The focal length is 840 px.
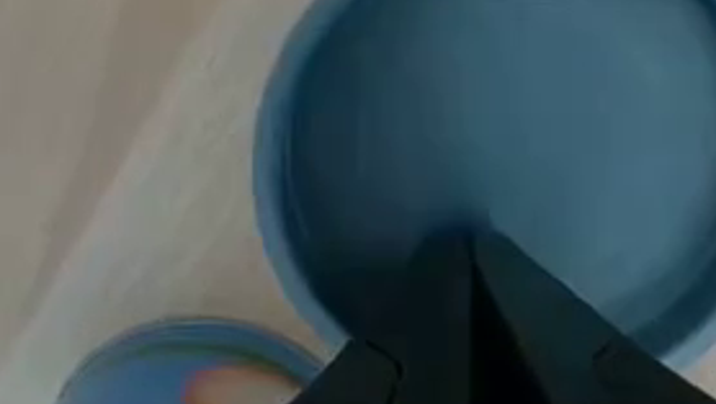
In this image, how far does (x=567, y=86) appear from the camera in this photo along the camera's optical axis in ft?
0.42

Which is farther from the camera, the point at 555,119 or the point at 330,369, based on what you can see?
the point at 555,119

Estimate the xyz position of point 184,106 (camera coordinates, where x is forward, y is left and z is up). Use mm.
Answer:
(151, 32, 18)

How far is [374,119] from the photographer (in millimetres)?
131

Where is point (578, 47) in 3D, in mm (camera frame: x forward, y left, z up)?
(128, -34, 24)

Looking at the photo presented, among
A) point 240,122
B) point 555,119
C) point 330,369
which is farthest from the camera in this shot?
point 240,122

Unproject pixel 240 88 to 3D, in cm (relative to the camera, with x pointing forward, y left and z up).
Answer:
(15.0, 2.1, 2.1)

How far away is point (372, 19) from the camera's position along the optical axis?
0.418ft

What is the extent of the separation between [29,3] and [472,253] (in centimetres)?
9.6

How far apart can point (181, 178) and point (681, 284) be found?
0.09m

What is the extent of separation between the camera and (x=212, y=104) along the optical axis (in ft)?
0.50

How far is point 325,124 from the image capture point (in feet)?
0.43

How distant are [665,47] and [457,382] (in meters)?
0.08

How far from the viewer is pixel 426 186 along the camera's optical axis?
0.13 m

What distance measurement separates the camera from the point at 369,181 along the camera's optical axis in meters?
0.13

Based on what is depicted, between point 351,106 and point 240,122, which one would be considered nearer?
point 351,106

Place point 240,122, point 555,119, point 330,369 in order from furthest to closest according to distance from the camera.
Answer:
1. point 240,122
2. point 555,119
3. point 330,369

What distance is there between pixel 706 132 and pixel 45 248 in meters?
0.12

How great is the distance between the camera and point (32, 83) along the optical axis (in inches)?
5.93

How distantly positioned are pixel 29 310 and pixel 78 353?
0.01 metres

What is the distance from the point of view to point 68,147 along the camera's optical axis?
155mm

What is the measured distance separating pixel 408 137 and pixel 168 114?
1.87 inches
